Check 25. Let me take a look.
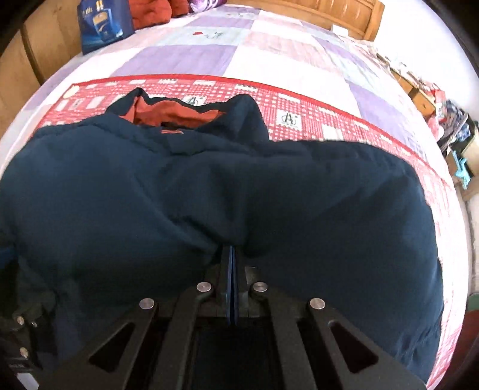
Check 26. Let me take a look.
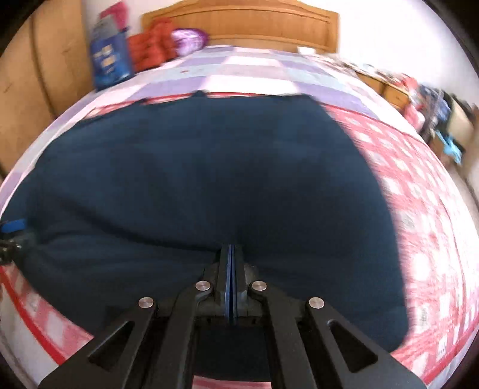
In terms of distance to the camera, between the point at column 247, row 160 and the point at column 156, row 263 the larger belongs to the point at column 247, row 160.
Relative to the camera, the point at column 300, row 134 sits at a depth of 175 millimeters.
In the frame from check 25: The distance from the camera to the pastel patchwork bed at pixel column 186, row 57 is 331 millimeters.
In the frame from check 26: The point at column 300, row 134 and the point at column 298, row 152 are 31 millimeters apart.
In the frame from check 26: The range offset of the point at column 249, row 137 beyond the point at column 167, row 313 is 110 millimeters.
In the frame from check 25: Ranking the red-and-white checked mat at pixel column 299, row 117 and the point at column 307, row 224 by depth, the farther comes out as the red-and-white checked mat at pixel column 299, row 117.
